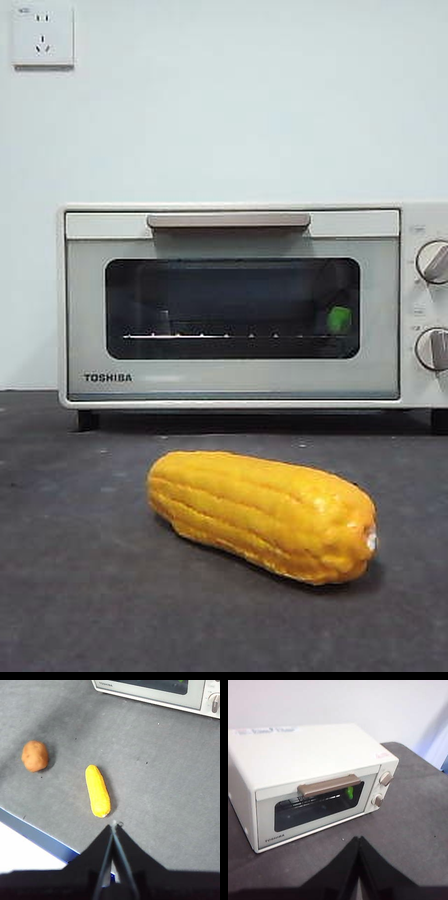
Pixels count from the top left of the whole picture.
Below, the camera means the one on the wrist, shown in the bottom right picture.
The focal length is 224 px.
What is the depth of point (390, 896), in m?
0.06
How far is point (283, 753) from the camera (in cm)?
46.0
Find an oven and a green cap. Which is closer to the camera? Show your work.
Oven: at (310, 774), depth ≈ 43.0 cm
Green cap: at (351, 792), depth ≈ 55.8 cm
Compare the depths: 43.0 < 55.8
Answer: oven
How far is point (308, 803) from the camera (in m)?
0.48
